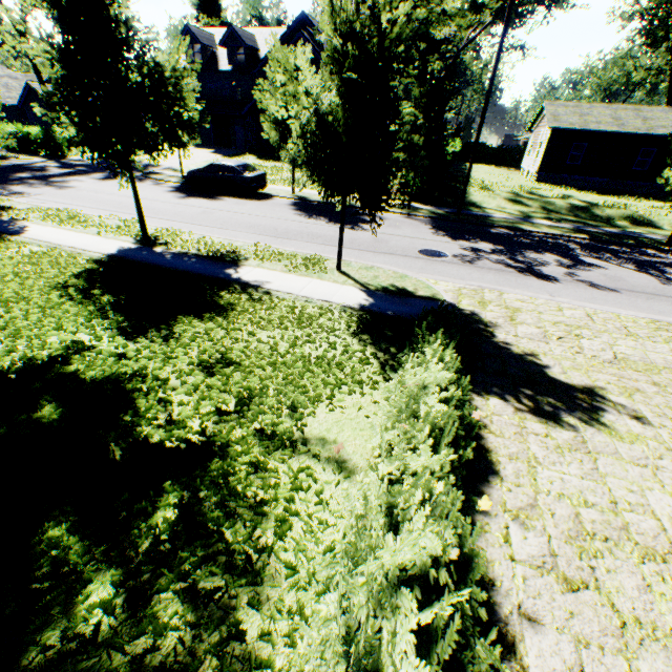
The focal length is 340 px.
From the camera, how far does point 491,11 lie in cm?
1889

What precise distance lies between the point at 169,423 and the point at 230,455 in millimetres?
879

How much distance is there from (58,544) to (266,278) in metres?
7.21

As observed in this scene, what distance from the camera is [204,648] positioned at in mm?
2025

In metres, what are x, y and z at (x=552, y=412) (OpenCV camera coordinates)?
(3.23, 1.13, 5.01)

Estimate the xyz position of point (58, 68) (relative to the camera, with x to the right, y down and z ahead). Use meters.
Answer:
(-7.50, -7.22, 9.08)

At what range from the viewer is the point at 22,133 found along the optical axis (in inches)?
1096

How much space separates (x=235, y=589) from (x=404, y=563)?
1.21 meters

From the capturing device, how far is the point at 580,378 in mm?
6031

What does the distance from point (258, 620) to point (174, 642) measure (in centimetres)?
52

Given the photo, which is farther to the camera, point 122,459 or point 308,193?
point 308,193

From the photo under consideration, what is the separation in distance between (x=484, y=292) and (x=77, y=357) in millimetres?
9176

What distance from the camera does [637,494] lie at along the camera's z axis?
375cm

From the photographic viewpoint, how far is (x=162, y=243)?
10.8 m

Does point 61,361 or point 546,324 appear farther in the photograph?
point 546,324

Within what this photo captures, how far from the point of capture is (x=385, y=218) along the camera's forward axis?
1680 cm

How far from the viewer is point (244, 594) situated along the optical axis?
93.5 inches

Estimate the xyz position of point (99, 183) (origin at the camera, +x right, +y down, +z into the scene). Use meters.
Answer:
(-13.76, -8.88, 19.53)

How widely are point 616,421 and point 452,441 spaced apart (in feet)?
10.1

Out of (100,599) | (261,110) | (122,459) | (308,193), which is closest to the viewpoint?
(100,599)

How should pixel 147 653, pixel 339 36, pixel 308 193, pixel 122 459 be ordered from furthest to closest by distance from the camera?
pixel 308 193 → pixel 339 36 → pixel 122 459 → pixel 147 653

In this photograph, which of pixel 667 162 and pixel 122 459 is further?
pixel 667 162

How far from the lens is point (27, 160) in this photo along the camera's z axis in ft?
83.6
